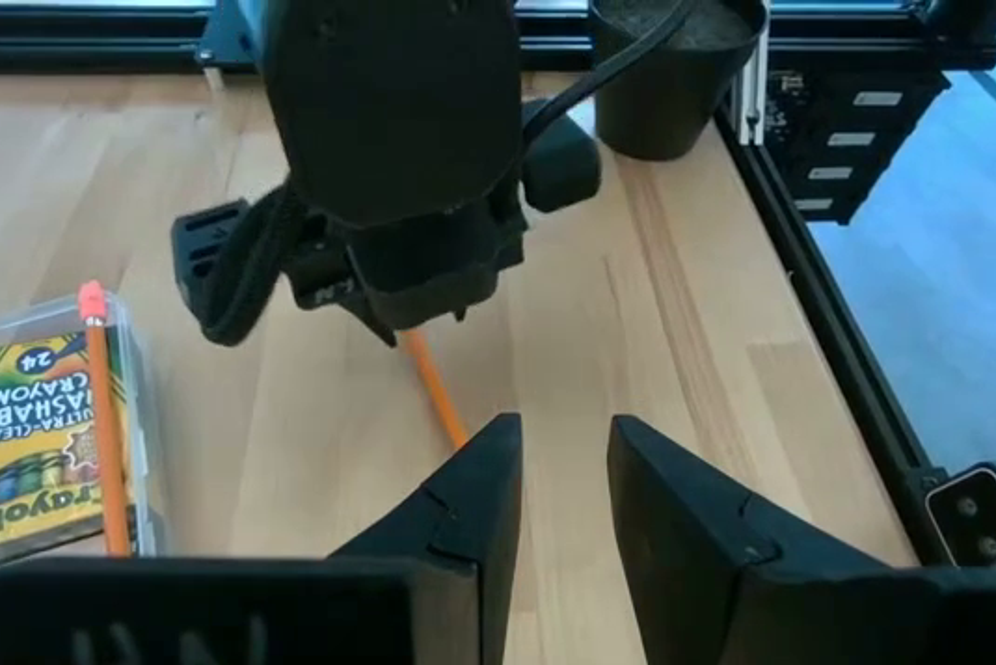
Q1. Is the dark plant pot at (658, 103) left or right of the gripper, and by how much?
A1. My estimate is 8.8 cm to the right.

Q2. Give me the fingertip distance to the yellow-green crayon box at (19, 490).
A2. About 25.9 cm straight-line.

Q3. would 10 cm of forward travel leave the gripper short of the dark plant pot at (658, 103)
A3. yep

